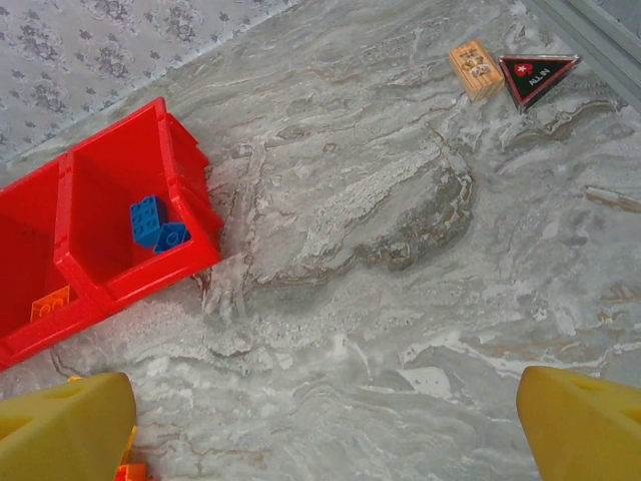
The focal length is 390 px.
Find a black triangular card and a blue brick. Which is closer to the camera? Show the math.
Black triangular card: pixel (531, 74), depth ≈ 33.7 cm
Blue brick: pixel (147, 212), depth ≈ 40.4 cm
Compare the depths: 33.7 < 40.4
Closer to the camera: black triangular card
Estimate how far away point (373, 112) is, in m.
0.391
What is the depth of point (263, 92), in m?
0.464
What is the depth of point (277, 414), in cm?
29.3
